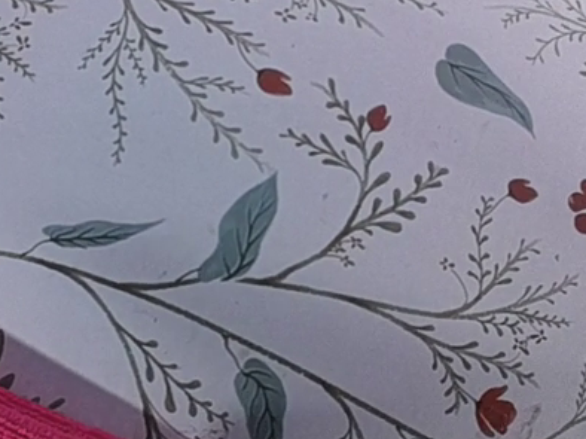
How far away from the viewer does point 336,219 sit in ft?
0.383

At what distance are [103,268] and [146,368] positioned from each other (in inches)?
0.98

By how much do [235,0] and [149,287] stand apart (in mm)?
81

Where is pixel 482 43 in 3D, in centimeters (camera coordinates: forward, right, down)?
(13.4, 5.5, -5.0)

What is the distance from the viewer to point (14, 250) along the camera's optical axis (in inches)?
4.30

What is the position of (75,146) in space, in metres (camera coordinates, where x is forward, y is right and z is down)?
(0.117, -0.054, -0.018)

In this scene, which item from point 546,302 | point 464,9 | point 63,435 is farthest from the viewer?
point 464,9

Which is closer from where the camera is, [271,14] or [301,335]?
[301,335]

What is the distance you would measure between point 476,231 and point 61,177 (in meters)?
0.102

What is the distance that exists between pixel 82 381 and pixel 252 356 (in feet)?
0.127

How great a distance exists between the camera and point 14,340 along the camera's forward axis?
4.08 inches

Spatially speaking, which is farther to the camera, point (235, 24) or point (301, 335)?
point (235, 24)

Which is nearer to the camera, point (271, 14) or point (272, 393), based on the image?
point (272, 393)

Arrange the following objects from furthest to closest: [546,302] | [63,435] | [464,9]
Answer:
1. [464,9]
2. [546,302]
3. [63,435]

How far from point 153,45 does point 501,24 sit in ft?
0.333

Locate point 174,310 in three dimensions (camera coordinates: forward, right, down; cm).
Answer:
(10.9, -2.6, 2.0)

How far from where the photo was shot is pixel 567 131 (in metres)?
0.129

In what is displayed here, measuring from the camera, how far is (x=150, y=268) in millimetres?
111

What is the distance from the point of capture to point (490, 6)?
5.45 inches

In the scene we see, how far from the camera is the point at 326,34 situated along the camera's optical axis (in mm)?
131

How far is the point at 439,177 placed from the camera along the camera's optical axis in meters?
0.121

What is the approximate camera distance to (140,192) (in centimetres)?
11.5

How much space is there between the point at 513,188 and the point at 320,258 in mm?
54
